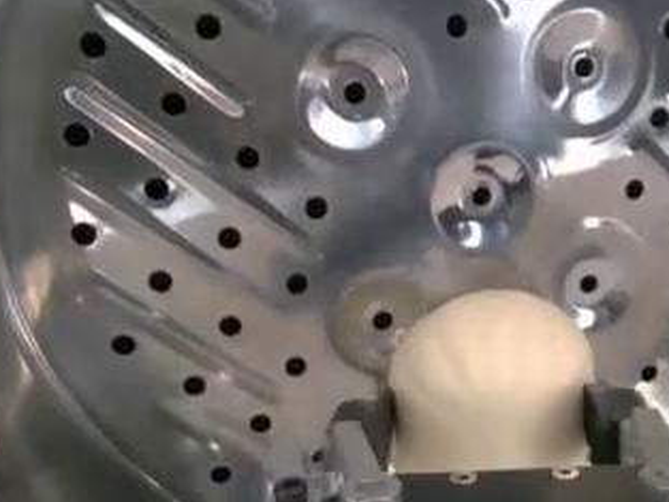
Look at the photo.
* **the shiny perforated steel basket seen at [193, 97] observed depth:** 8.2 inches
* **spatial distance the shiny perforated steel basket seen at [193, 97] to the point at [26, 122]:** 1.7 inches
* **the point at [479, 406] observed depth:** 8.1 inches
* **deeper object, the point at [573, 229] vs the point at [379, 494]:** the point at [573, 229]
